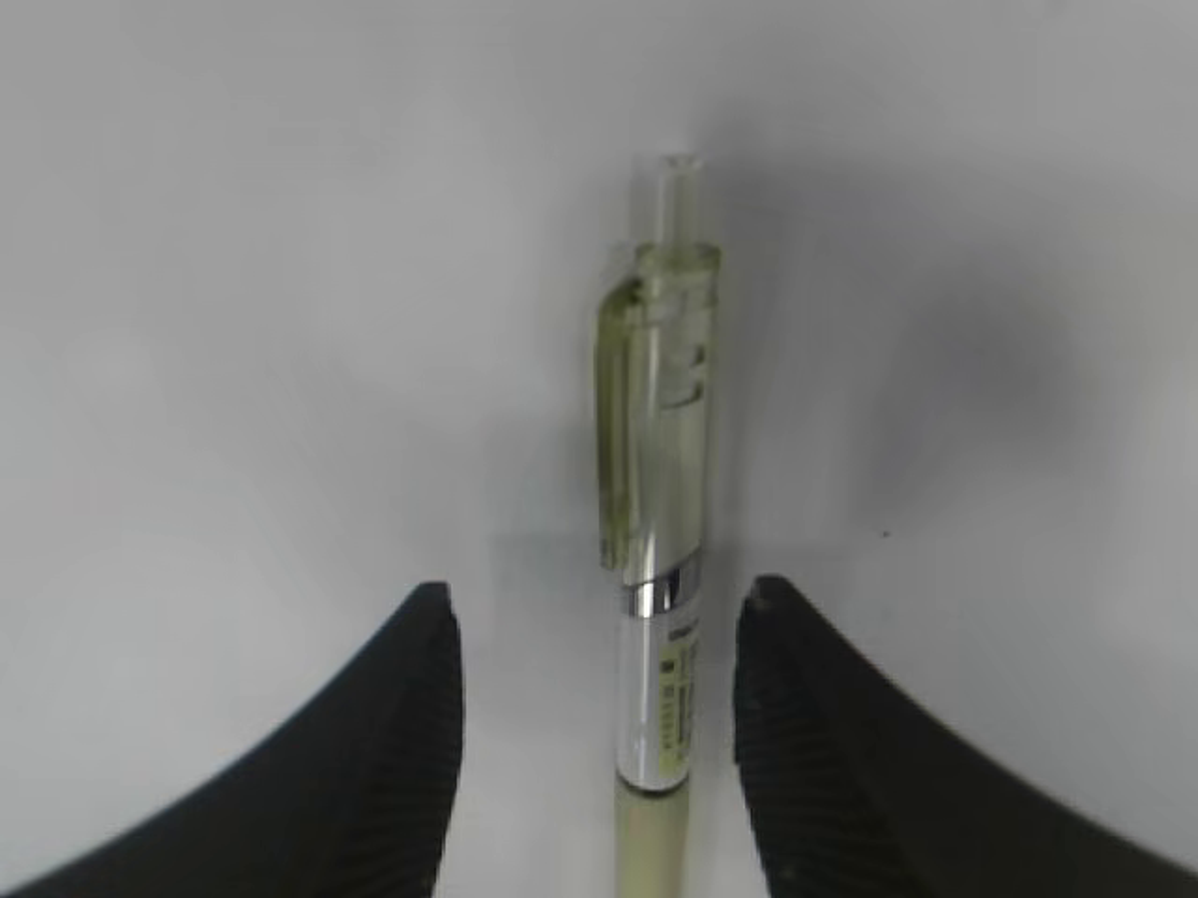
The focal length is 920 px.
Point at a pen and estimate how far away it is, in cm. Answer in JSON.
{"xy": [659, 313], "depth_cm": 11.3}
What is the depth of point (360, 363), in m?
0.133
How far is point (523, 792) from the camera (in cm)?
16.4
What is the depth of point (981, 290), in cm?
12.0
